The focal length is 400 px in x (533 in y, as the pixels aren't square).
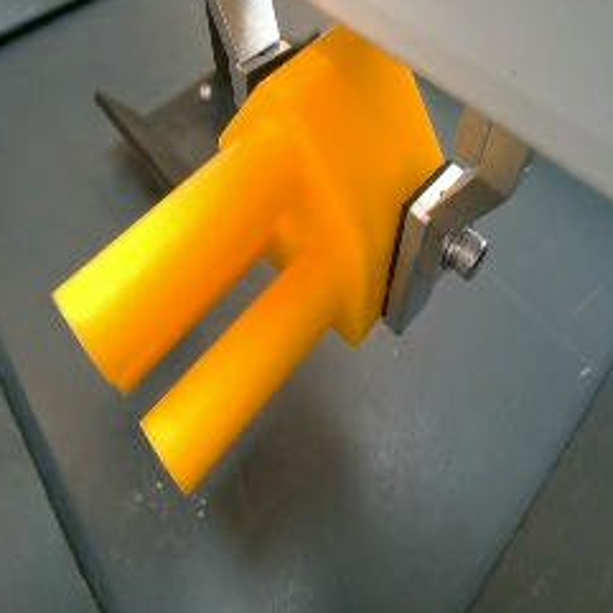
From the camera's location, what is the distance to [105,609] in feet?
0.581

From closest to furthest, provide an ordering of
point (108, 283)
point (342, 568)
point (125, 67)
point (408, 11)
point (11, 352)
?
point (408, 11) → point (108, 283) → point (342, 568) → point (11, 352) → point (125, 67)

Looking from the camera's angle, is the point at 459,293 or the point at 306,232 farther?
the point at 459,293

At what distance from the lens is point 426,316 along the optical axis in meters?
0.242

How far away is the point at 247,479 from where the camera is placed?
201mm

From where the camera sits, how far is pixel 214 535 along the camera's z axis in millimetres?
190

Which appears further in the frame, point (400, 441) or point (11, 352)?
point (11, 352)

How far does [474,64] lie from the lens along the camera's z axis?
6.4 cm

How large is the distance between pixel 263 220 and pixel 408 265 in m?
0.045

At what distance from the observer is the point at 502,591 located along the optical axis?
0.167 meters

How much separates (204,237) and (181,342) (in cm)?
14.7

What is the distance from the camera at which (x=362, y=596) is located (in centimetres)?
17.9

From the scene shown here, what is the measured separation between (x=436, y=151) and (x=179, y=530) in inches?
6.68

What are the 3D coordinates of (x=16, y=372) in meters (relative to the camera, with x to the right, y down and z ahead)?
(-0.168, 0.029, 0.228)

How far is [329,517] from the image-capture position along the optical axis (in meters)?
0.193

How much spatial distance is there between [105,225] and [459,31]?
0.880 feet

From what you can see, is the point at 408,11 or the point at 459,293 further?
the point at 459,293

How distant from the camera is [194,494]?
0.198m

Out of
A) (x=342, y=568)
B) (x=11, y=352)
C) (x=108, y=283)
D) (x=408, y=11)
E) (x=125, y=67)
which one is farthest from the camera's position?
(x=125, y=67)

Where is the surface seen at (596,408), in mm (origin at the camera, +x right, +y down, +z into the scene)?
(151, 40, 205)

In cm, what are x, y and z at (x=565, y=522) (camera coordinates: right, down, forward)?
(11.4, 7.1, 17.3)

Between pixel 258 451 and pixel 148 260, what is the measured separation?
13.1 centimetres

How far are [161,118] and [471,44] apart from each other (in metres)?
0.298
